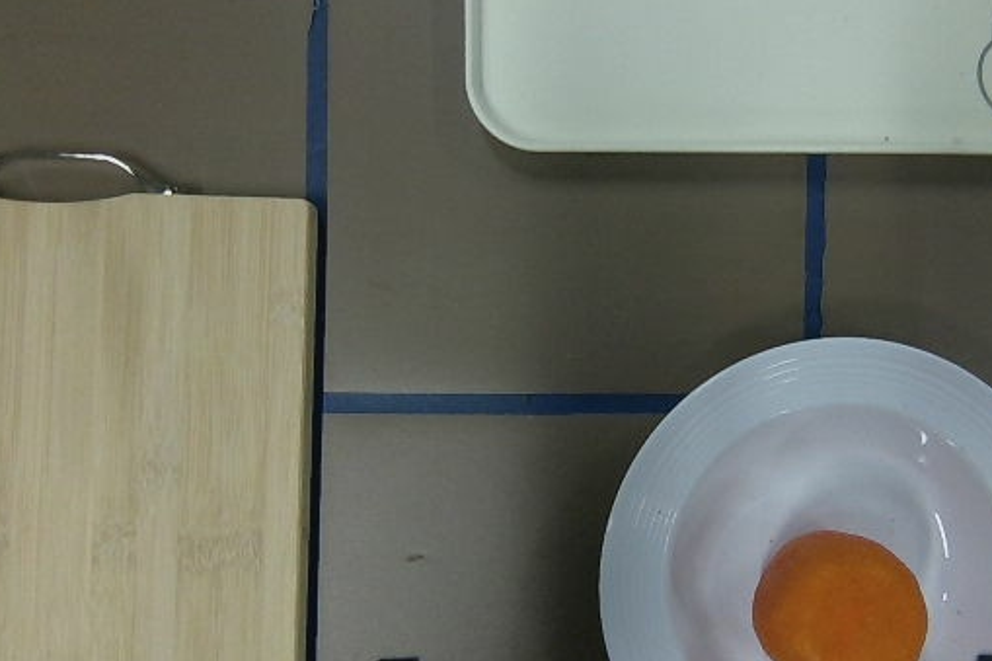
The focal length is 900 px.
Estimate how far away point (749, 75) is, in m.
0.47
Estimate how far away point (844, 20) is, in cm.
47.5
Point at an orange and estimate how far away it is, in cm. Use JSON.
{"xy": [837, 601], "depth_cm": 39.0}
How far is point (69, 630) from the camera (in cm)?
42.2
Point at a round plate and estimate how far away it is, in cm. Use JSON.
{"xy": [872, 439], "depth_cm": 44.7}
